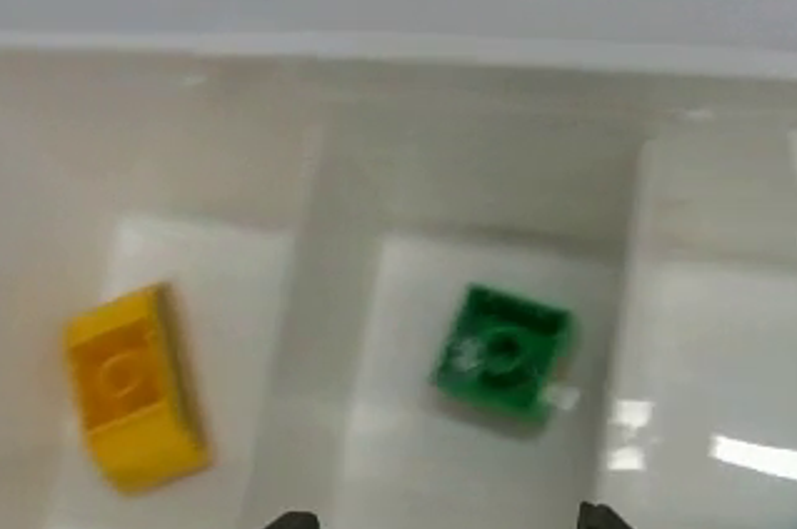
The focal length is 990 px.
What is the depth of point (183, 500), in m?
0.31
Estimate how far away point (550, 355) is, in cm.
26.9
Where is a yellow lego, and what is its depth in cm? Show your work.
Pixel: (146, 435)
Edges: (111, 302), (159, 483)
Span in pixels = √((159 - 111)² + (483 - 302)²) = 187 px
Actual span ≈ 5.9 cm
Distance from the camera = focal length × actual span / span in pixels = 990 × 5.9 / 187 = 31.2 cm
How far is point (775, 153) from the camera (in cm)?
23.0
